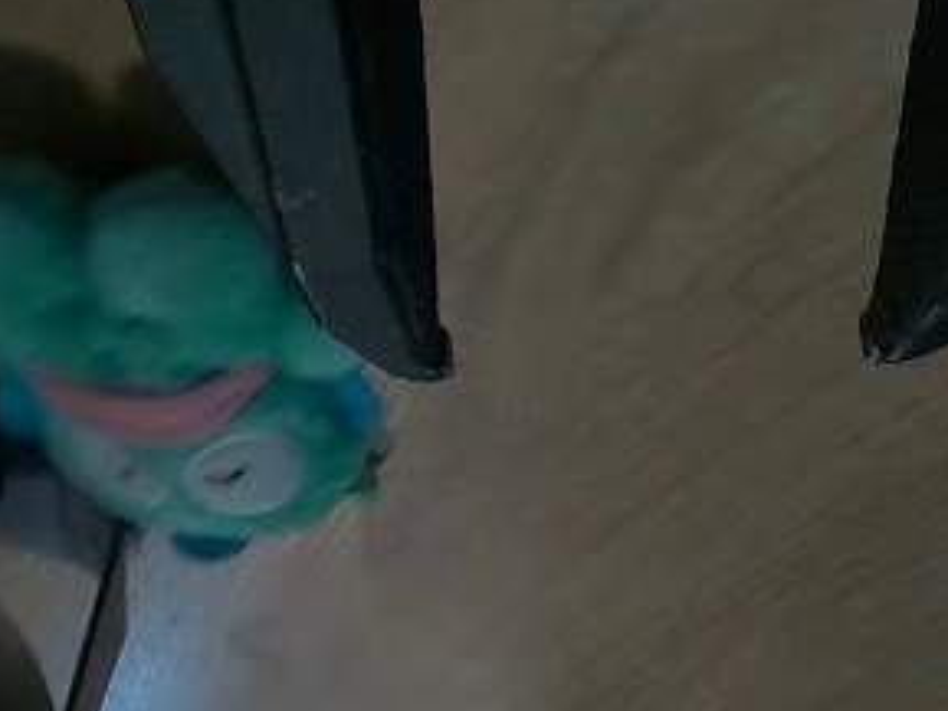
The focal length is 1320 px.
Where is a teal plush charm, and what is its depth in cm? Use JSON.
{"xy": [139, 329], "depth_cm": 23.0}
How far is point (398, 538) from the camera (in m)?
0.348
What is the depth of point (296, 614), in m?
0.400
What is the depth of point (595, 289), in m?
0.250
